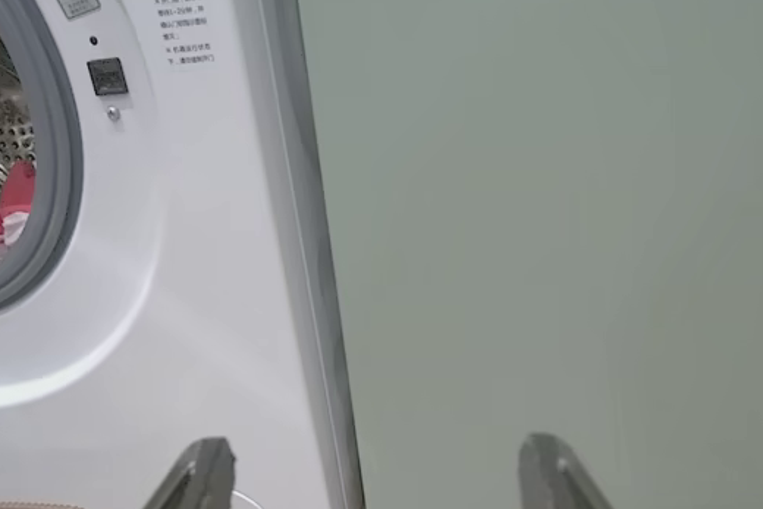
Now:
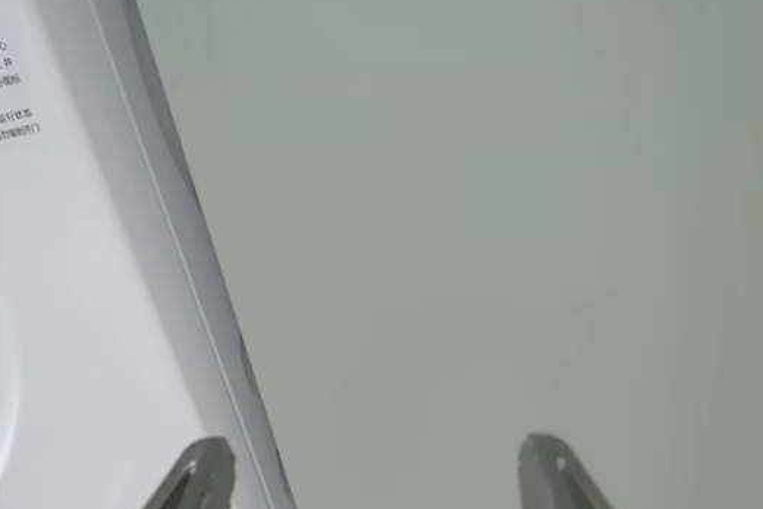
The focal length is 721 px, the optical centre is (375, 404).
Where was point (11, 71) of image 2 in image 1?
[201, 14]
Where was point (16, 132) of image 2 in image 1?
[196, 59]
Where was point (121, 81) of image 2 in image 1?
[273, 31]
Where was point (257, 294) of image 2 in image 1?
[346, 202]
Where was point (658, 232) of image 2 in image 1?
[649, 185]
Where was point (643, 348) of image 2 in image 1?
[632, 278]
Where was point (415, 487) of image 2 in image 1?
[444, 377]
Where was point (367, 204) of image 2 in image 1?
[437, 141]
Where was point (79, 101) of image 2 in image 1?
[244, 42]
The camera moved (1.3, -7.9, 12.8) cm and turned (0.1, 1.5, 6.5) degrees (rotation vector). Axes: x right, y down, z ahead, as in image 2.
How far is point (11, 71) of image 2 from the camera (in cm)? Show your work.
Match in image 1: (201, 14)
Lens distortion: small
Without the rotation = (201, 14) rotated by (-0.1, -1.5, -6.5) degrees = (138, 36)
Shift in x = 138 − 11 = 127 px
Pixels from centre = 138 − 375 = -237 px
Depth = (focal length × move right − pixels from centre × move ahead) ÷ shift = (721 × 1.3 − (-237) × 12.8) ÷ 127 = (937.3 − (-3033.6)) ÷ 127 = 3970.9 ÷ 127 = 31.3 cm
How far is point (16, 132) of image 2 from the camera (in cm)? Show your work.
Match in image 1: (196, 59)
Lens distortion: small
Without the rotation = (196, 59) rotated by (-0.1, -1.5, -6.5) degrees = (138, 82)
Shift in x = 138 − 16 = 122 px
Pixels from centre = 138 − 375 = -237 px
Depth = (focal length × move right − pixels from centre × move ahead) ÷ shift = (721 × 1.3 − (-237) × 12.8) ÷ 122 = (937.3 − (-3033.6)) ÷ 122 = 3970.9 ÷ 122 = 32.5 cm
